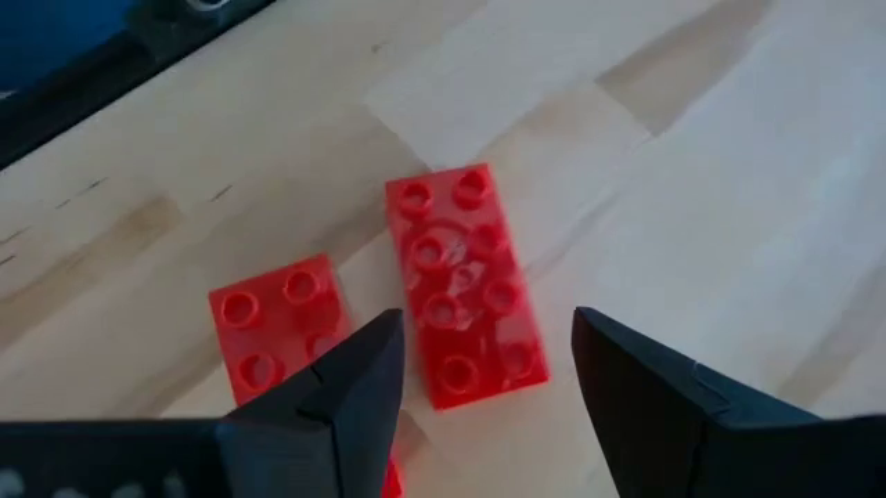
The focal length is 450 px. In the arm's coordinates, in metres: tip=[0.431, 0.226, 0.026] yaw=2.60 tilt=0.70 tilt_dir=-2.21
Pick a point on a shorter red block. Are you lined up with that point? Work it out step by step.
Shorter red block: pixel (468, 288)
Spot straight below the gripper: (489, 331)
Error right in the image ≈ -0.006 m
Error up in the image ≈ 0.012 m
Image right, in the arm's axes = (cos(yaw), sin(yaw)) = (cos(2.60), sin(2.60)) = (-0.857, 0.516)
Image up, in the arm's axes = (-sin(yaw), cos(yaw)) = (-0.516, -0.857)
Move = error right · image right + error up · image up = -0.006 · (-0.857, 0.516) + 0.012 · (-0.516, -0.857) = (-0.001, -0.013) m
Target = tip + move = (0.431, 0.226) + (-0.001, -0.013) = (0.430, 0.213) m
Distance to move = √((-0.001)² + (-0.013)²) = 0.013 m
Lined up (within 0.02 m)? 0.013 < 0.02, so yes
